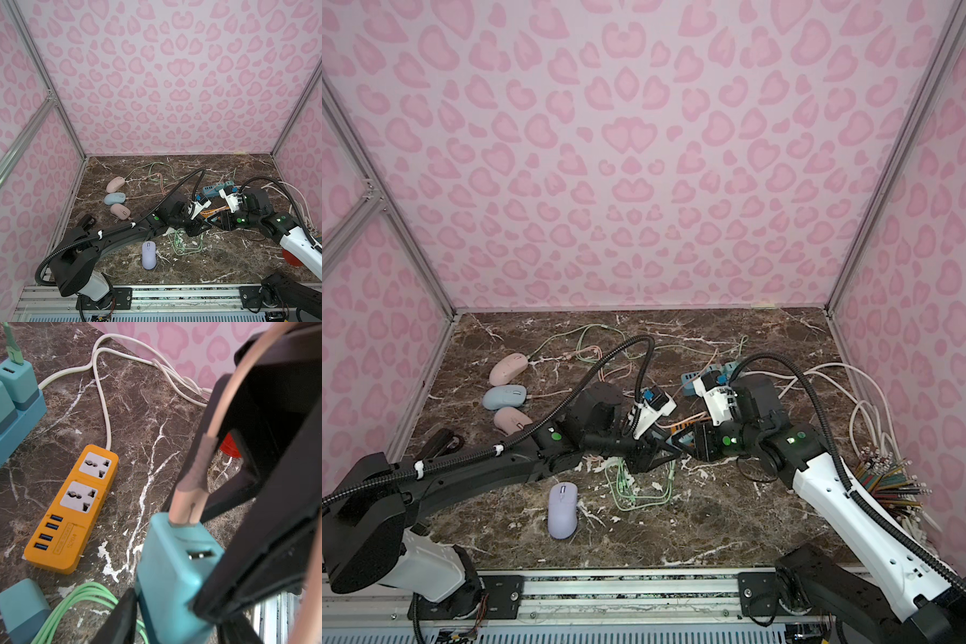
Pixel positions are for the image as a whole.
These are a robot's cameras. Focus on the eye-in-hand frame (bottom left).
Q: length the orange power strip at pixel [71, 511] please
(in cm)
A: 16.0 cm
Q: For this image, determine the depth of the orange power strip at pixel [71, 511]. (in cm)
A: 22.5 cm
